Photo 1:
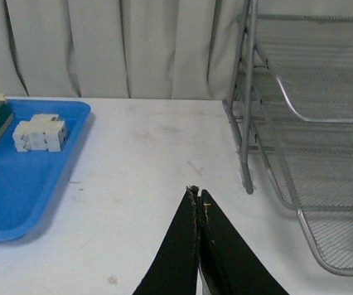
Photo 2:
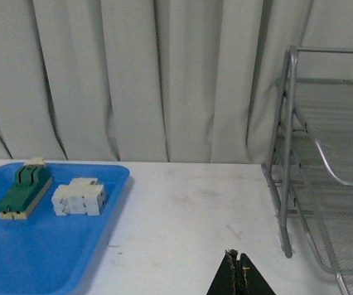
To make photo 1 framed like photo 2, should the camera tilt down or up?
Up.
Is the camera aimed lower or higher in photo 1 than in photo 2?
Lower.
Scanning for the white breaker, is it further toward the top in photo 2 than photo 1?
No.
